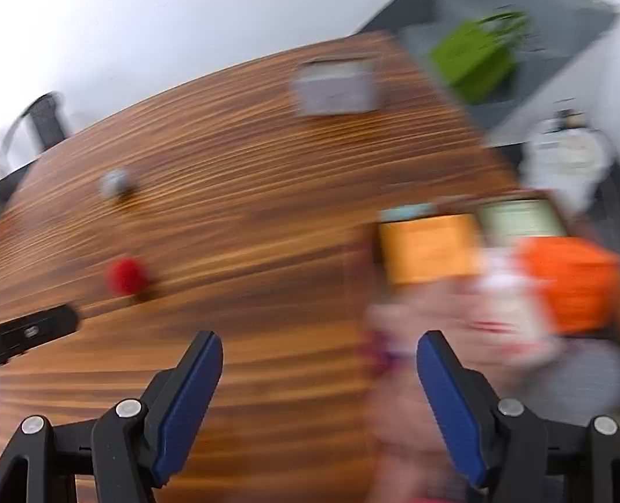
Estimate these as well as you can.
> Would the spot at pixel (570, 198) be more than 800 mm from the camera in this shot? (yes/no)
No.
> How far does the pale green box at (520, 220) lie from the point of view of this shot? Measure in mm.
240 mm.
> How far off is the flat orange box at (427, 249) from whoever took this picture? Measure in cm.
23.8 cm.
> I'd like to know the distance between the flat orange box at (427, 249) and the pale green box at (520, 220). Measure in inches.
3.3 in.
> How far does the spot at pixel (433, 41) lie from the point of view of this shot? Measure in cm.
145.3 cm.
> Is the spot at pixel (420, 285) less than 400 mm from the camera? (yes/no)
Yes.
